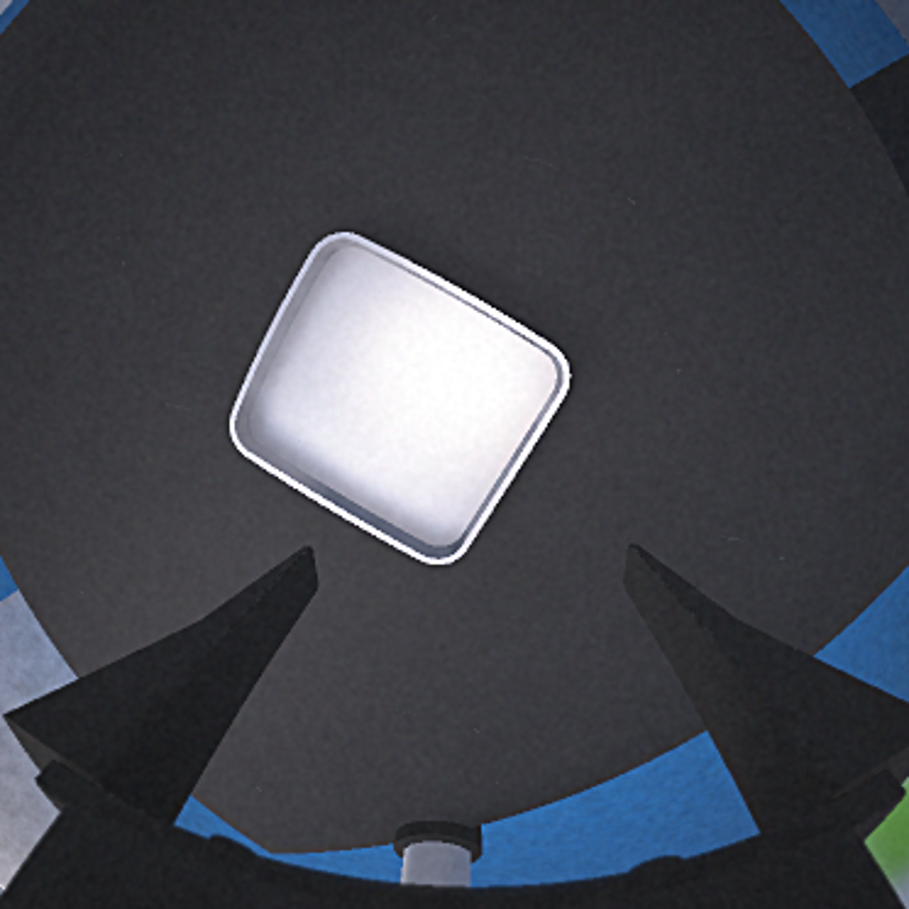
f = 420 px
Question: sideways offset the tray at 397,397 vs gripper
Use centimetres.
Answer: 4.0 cm to the left

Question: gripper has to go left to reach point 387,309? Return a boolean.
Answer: True

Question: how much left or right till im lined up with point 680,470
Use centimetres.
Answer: 12.1 cm to the right

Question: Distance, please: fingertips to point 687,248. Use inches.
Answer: 8.4 in

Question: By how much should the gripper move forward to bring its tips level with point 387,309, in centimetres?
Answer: 10.6 cm

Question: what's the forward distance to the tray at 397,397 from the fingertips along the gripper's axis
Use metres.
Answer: 0.106 m

